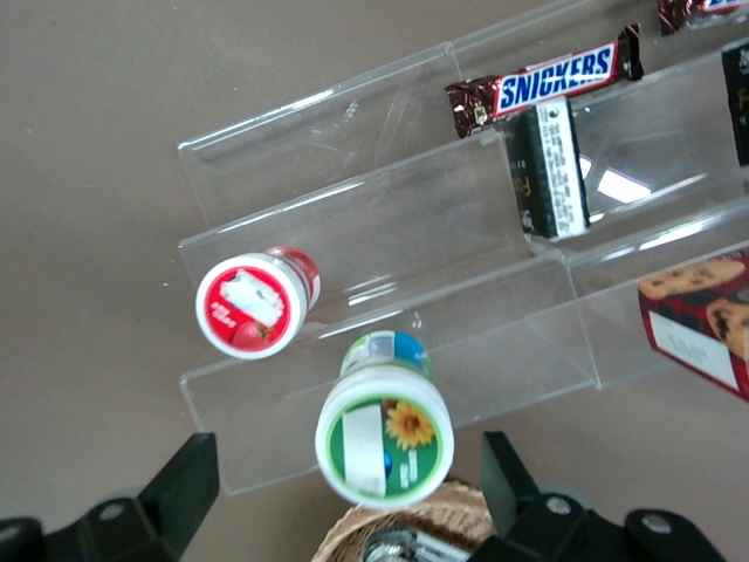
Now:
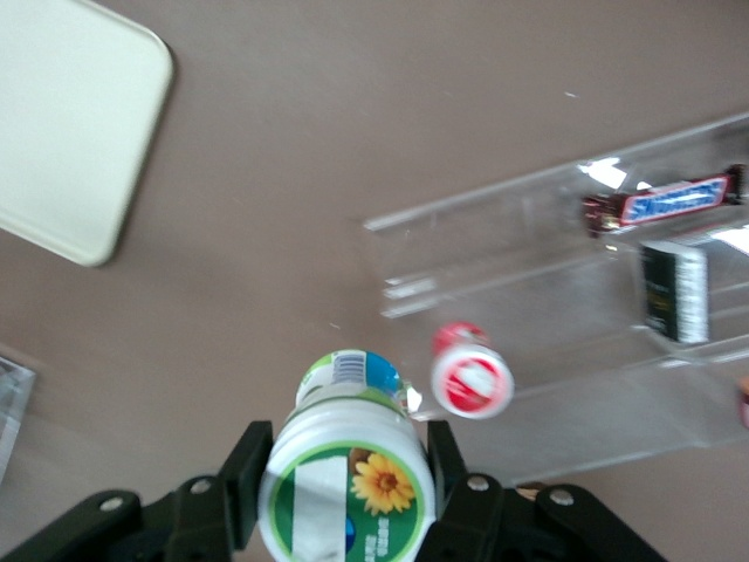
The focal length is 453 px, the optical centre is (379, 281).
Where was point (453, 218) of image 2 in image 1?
[297, 133]
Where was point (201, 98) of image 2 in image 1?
out of view
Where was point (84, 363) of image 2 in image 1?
out of view
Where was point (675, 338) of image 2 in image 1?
[550, 233]
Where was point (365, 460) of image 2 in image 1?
moved
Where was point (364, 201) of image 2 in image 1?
[186, 120]
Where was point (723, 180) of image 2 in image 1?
[613, 46]
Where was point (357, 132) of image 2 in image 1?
[168, 32]
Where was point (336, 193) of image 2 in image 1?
[150, 112]
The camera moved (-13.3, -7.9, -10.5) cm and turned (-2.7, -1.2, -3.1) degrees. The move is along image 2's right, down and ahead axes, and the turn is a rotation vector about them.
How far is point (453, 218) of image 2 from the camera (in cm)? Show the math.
In image 1: (297, 133)
Lens distortion: small
Corrected for the turn = (297, 133) rotated by (2.7, 1.2, 3.1) degrees = (314, 105)
Shift in x = 314 − 453 = -139 px
Pixels from centre = 314 − 379 = -65 px
Depth = (focal length × move right − pixels from centre × move ahead) / shift = (453 × (-13.3) − (-65) × (-10.5)) / (-139) = (-6024.9 − 682.5) / (-139) = -6707.4 / (-139) = 48.3 cm
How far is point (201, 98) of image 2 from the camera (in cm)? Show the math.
In image 1: out of view, so can't triangulate
Depth by eye ≈ 47.6 cm
